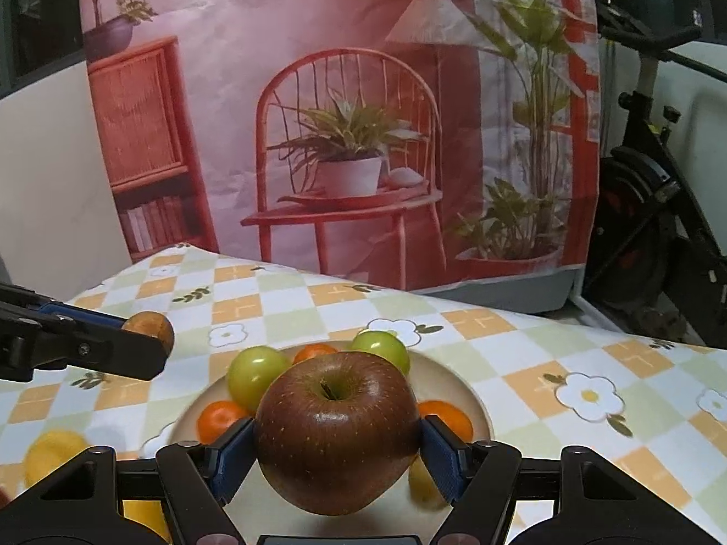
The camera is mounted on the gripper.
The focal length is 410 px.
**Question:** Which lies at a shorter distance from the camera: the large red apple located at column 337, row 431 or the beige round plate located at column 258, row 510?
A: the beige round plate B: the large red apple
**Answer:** B

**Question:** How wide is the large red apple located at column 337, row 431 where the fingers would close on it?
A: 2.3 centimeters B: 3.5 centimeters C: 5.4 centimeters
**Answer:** C

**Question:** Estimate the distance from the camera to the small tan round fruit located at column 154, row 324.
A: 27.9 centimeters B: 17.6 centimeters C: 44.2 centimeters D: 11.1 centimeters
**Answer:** B

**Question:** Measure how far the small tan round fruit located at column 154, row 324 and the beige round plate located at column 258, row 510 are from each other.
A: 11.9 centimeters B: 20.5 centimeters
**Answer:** A

